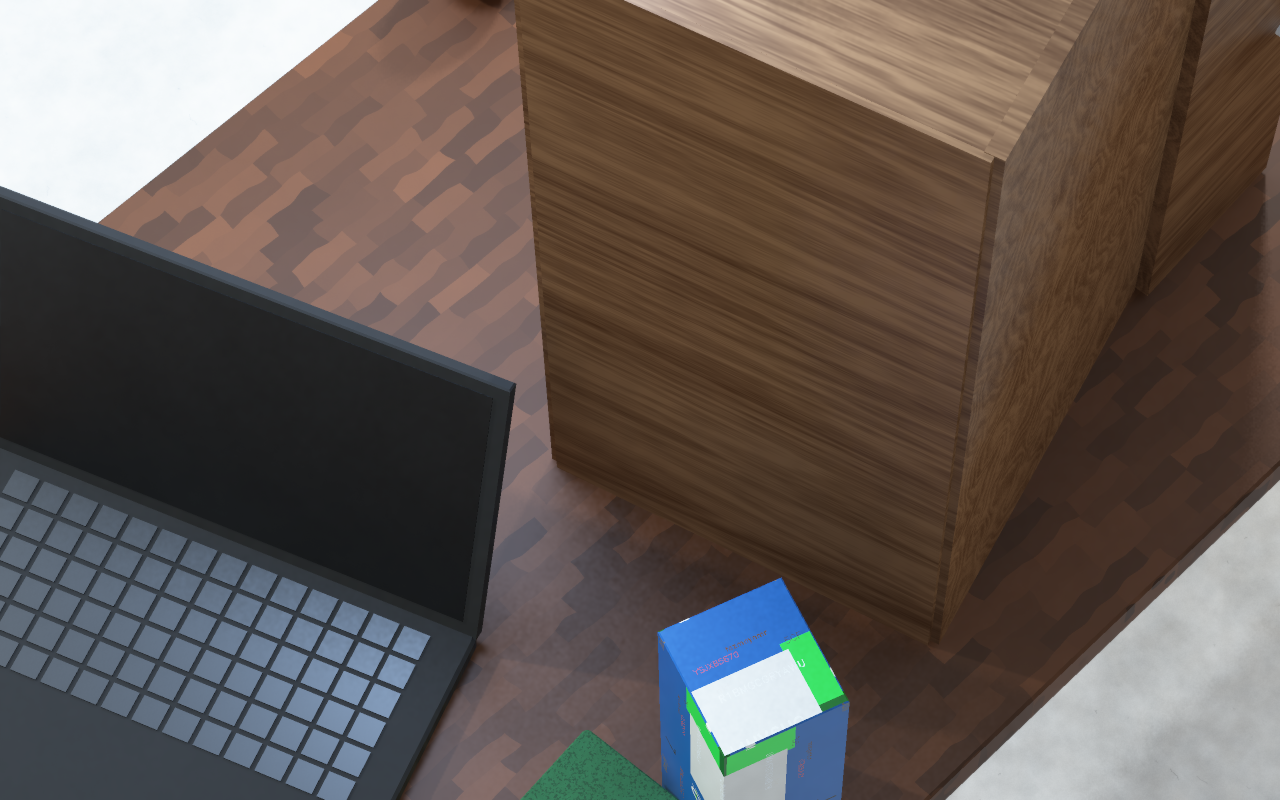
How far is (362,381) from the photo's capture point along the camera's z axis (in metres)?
1.912

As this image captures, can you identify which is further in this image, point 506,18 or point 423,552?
point 506,18

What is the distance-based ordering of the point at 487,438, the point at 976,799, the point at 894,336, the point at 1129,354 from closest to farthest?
the point at 894,336, the point at 487,438, the point at 1129,354, the point at 976,799

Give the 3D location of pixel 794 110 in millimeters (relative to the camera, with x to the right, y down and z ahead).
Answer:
(69, -129, 1608)

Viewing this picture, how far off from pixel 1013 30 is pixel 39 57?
5.606ft

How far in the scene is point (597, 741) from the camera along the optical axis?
1944mm

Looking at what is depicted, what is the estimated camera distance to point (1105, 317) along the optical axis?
6.733ft

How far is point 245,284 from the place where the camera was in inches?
75.13

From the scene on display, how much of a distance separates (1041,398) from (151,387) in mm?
489

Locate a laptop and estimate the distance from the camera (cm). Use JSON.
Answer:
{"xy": [225, 529], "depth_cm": 203.0}

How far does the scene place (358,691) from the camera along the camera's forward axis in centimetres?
198.7

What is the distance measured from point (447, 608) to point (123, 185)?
117.9 cm

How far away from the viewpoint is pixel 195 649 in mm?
2001

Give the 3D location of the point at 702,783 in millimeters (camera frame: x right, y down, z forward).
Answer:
(32, 197, 1845)

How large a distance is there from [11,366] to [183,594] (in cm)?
16.0

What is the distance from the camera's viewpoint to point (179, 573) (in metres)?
2.023

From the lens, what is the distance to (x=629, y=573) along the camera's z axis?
2.033 meters

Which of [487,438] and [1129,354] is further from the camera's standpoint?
[1129,354]
